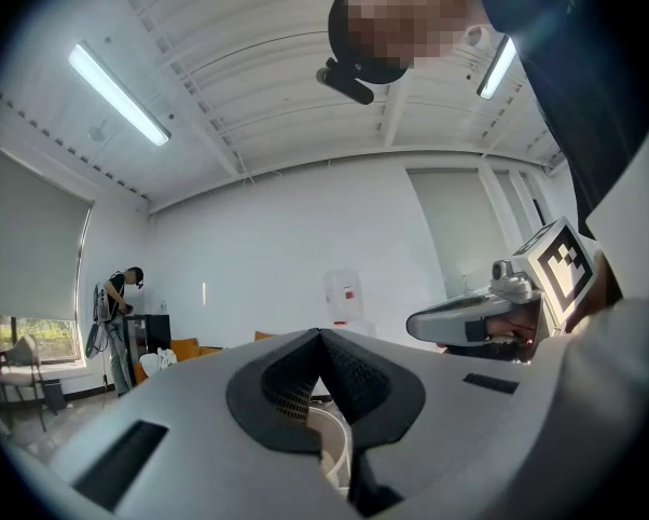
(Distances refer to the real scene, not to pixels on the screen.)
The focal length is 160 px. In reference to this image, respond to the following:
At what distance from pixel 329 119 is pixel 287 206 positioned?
1.197m

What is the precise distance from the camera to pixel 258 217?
1.970 m

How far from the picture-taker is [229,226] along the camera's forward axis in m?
1.981

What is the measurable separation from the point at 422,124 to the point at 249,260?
2928 mm

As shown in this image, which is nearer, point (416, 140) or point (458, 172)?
point (416, 140)

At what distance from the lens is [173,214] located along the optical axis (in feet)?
6.946

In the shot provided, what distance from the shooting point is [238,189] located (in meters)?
2.089

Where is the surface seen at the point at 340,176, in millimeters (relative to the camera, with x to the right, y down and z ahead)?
(215, -1111, 2010)

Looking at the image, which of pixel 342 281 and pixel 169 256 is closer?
pixel 342 281

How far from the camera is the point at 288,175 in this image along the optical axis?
2.070 m

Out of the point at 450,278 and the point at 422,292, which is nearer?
the point at 422,292

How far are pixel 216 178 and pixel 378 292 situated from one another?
8.700 ft

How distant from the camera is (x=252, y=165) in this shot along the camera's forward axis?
1908 millimetres

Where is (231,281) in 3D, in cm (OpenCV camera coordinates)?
(-115.2, 26.9, 183.6)

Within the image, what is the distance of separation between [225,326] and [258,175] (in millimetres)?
2120

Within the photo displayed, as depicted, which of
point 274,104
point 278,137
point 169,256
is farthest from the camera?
point 169,256

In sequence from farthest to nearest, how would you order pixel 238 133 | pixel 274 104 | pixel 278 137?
pixel 278 137 > pixel 238 133 > pixel 274 104

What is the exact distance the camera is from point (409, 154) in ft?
6.676

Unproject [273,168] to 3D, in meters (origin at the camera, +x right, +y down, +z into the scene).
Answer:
(-0.685, -1.232, 1.951)

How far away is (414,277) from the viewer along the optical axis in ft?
5.618

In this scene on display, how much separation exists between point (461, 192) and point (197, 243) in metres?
4.137

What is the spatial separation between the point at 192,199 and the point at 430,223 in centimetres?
370.2

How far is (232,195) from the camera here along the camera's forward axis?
2075 millimetres
